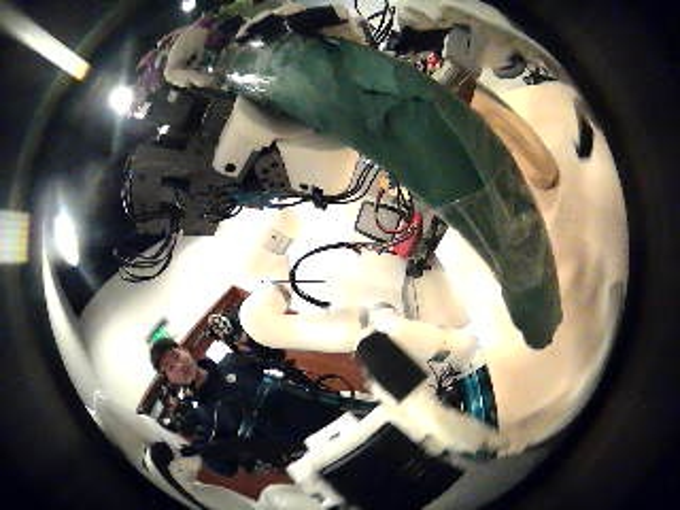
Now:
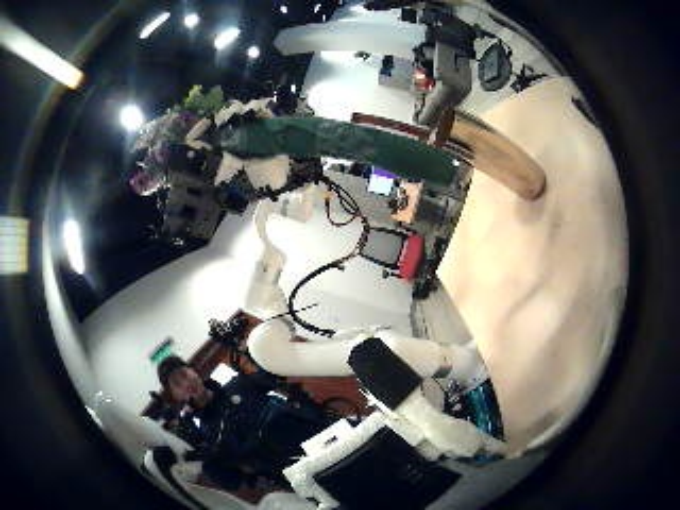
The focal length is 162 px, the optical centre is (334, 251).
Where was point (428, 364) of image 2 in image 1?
[427, 350]
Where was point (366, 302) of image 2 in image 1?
[360, 278]
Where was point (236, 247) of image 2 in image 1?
[229, 222]
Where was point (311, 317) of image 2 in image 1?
[305, 292]
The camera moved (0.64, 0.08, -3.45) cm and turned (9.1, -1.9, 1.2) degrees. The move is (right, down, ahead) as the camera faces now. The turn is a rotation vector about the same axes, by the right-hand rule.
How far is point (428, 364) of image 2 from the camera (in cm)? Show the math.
Same point in image 1: (427, 350)
Lens distortion: too large to triangulate
Depth by eye ≈ 28.5 cm
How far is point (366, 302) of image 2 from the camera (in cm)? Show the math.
Same point in image 1: (360, 278)
Lens distortion: small
Without the rotation = (360, 278) rotated by (-9.1, 1.9, -1.2) degrees = (368, 305)
Disparity in y = 305 - 302 = 3 px, too small to triangulate
Depth by eye ≈ 215.5 cm
